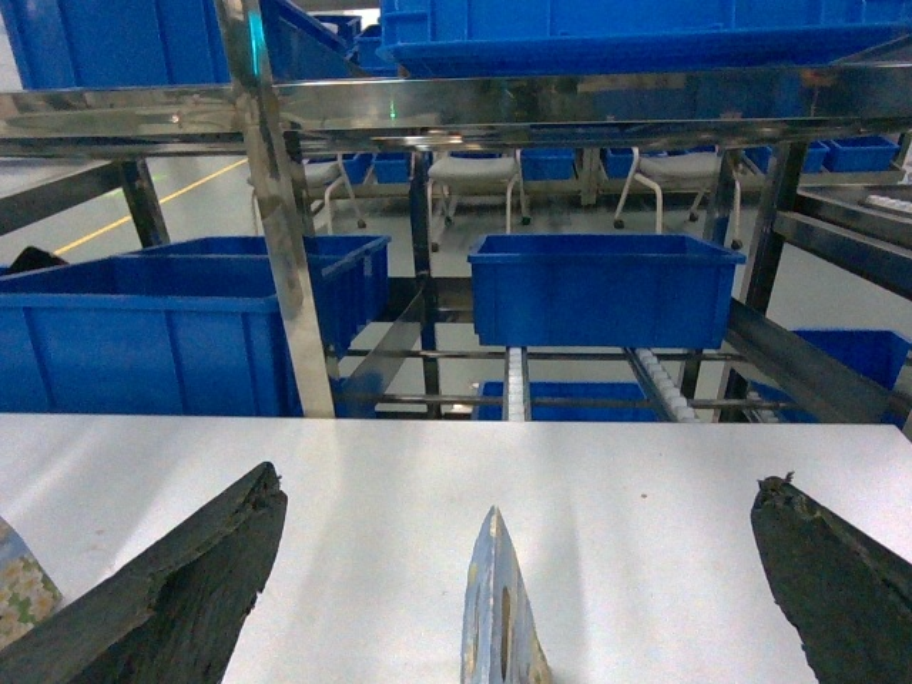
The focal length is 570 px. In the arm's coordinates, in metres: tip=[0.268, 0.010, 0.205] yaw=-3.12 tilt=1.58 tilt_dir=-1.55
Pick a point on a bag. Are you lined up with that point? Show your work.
Bag: at (499, 614)
Where the gripper would land, going straight down: below the picture
Gap right in the picture ≈ -0.004 m
Gap up in the picture ≈ 0.100 m
Picture right, in the arm's axes = (cos(yaw), sin(yaw)) = (cos(-3.12), sin(-3.12)) = (-1.000, -0.022)
Picture up, in the arm's axes = (-sin(yaw), cos(yaw)) = (0.022, -1.000)
Move = gap right × picture right + gap up × picture up = -0.004 × (-1.000, -0.022) + 0.100 × (0.022, -1.000) = (0.006, -0.100) m
Target = tip + move = (0.268, 0.010) + (0.006, -0.100) = (0.274, -0.090) m
Distance to move = √(0.006² + (-0.100)²) = 0.100 m
Lined up (within 0.02 m)? 0.100 ≥ 0.02, so no
